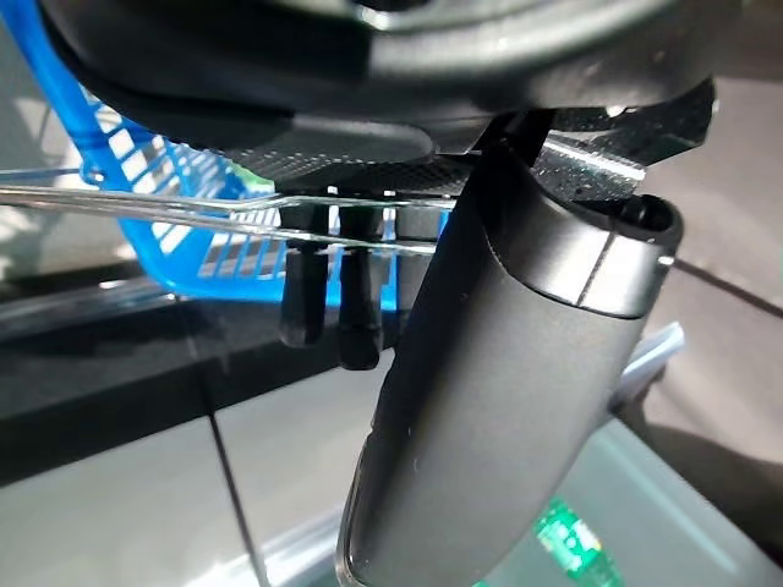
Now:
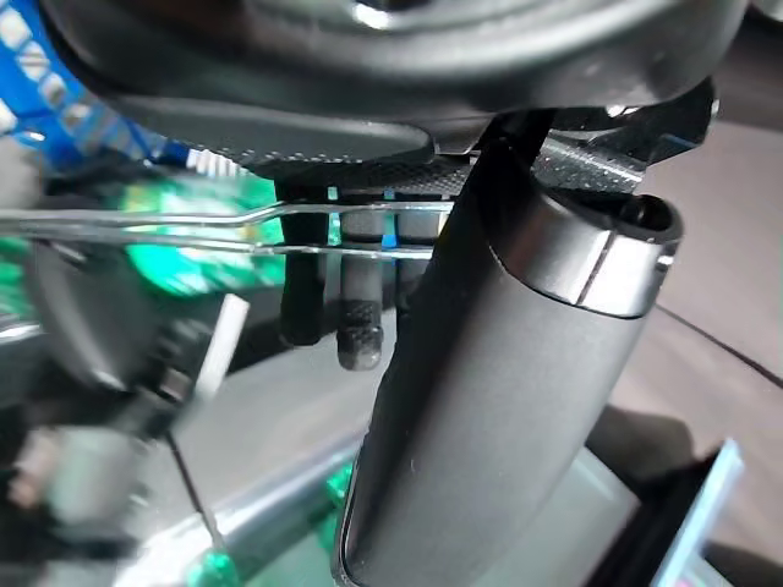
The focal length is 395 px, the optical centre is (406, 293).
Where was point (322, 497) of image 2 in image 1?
hidden
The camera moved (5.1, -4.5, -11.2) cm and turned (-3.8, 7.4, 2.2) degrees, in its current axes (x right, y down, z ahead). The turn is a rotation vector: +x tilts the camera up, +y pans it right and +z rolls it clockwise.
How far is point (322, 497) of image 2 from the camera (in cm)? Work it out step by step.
Same point in image 1: hidden, so can't triangulate
Estimated depth ~ 62.1 cm
